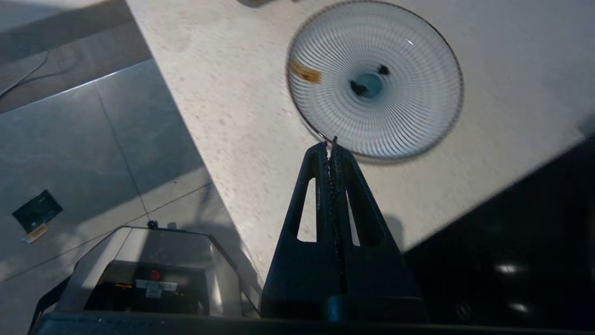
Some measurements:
Estimate how far pixel (x=485, y=170) lies from pixel (x=579, y=22) in the physical scene. 9.6 inches
How far does pixel (x=485, y=170) lie from the point of view of this shot? 11.6 inches
Pixel (x=443, y=191) vs pixel (x=43, y=111), which is nearer the lens? pixel (x=443, y=191)
